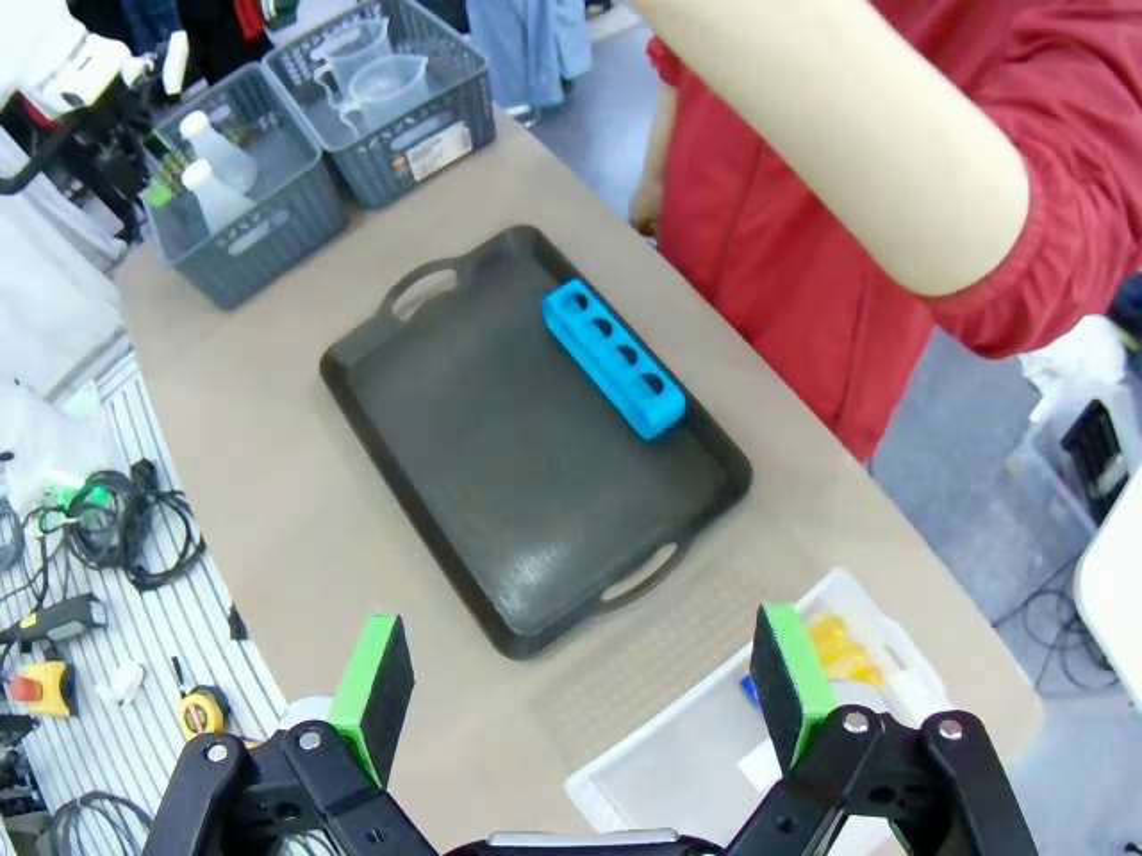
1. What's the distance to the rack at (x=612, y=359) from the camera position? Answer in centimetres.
Roughly 59.7 centimetres.
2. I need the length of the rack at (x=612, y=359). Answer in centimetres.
Roughly 17.7 centimetres.
